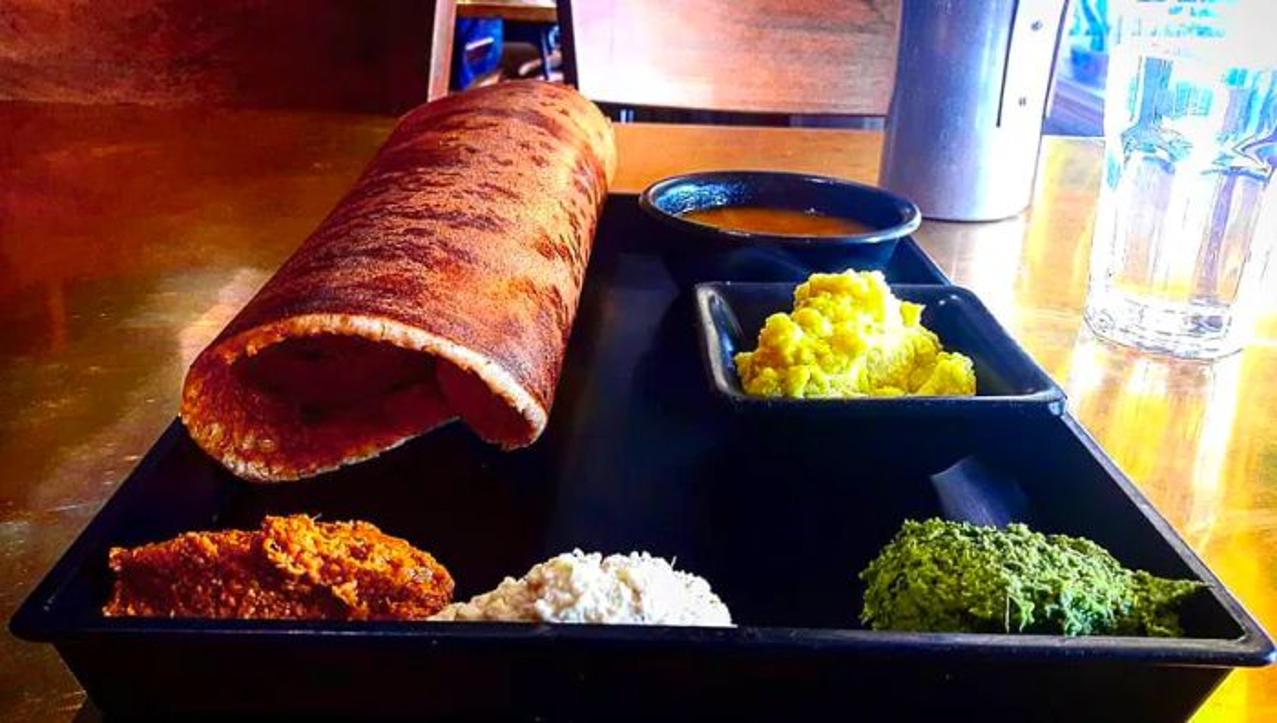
3D distance between the bowl rim at x=781, y=240 and the square black dish at x=940, y=314 - 2.6 inches
depth of the bowl rim - 20.2 inches
sensor-to-yellow curry distance - 16.9 inches
the square black dish at x=940, y=314 z distance from camera - 18.5 inches
sensor-to-dosa golden crust distance - 16.8 inches
nearest pick (the small black bowl, the surface at x=750, y=501) - the surface at x=750, y=501
farther from camera (the surface at x=967, y=117 vs the surface at x=582, y=428) - the surface at x=967, y=117
